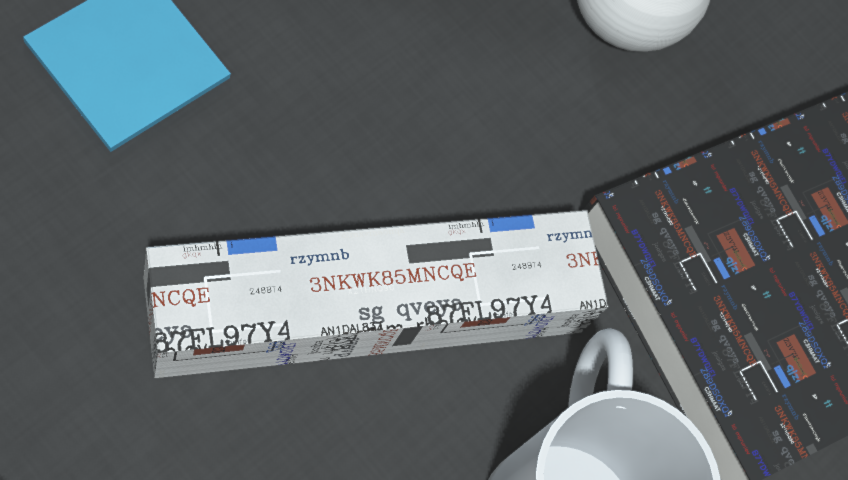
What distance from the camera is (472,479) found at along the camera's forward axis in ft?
2.061

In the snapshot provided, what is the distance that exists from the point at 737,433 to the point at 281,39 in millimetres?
279

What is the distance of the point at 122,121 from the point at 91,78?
0.025m

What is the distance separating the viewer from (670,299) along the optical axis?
64.6 centimetres

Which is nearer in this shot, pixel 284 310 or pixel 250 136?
pixel 284 310

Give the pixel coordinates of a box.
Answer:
(369, 291)

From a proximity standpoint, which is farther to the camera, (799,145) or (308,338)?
(799,145)

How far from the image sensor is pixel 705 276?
2.144ft

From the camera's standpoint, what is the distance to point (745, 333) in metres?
0.648

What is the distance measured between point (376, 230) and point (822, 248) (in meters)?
0.215

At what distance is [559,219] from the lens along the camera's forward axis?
637 mm

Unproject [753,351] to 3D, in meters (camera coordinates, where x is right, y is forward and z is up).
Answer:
(0.148, 0.645, -0.050)

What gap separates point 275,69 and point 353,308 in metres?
0.140

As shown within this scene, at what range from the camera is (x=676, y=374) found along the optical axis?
654 mm

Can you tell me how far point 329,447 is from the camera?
620mm

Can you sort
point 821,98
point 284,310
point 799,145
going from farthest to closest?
point 821,98 > point 799,145 > point 284,310

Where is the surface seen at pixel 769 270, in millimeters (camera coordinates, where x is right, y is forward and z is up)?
(159, 662, -14)

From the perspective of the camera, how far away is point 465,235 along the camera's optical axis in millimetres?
624
